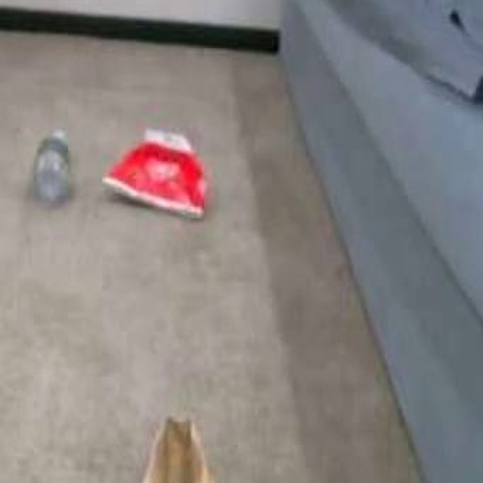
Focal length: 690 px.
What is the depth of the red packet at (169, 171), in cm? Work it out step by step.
Physical size: about 14.9 cm
Edges: (122, 157), (209, 183)
Size in pixels = sqrt((209 - 122)^2 + (183 - 157)^2) = 91 px
Depth = focal length * physical size / size in pixels = 690 * 14.9 / 91 = 113.0 cm
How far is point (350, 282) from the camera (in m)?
1.002
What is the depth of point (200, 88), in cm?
160.8
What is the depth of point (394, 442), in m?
0.746
